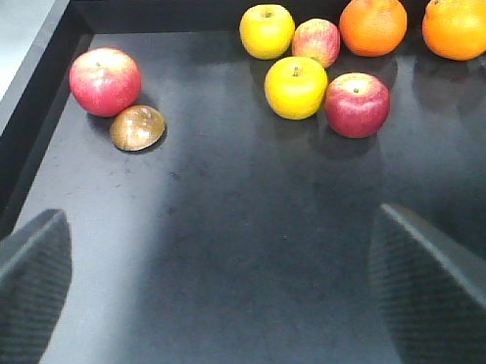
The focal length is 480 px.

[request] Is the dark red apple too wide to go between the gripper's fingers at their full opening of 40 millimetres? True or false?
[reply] true
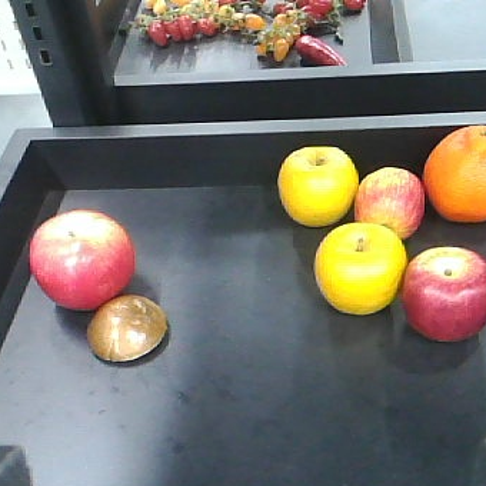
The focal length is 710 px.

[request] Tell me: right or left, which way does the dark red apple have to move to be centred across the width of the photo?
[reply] right
